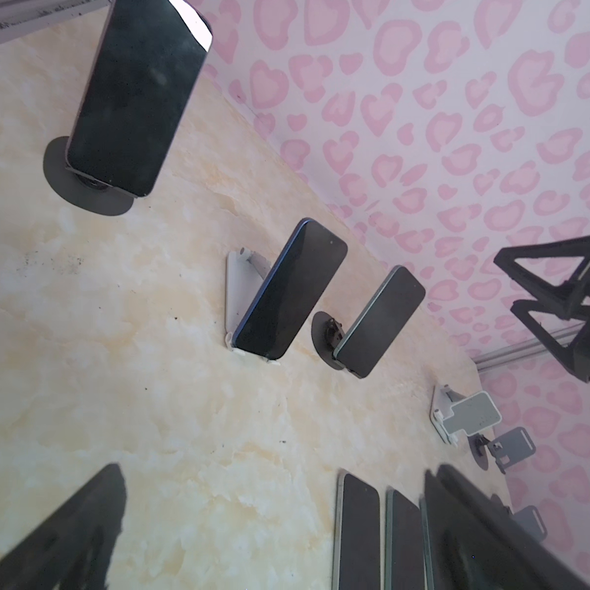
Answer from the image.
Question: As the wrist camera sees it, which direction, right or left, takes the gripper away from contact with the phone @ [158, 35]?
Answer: right

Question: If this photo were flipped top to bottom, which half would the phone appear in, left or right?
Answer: left

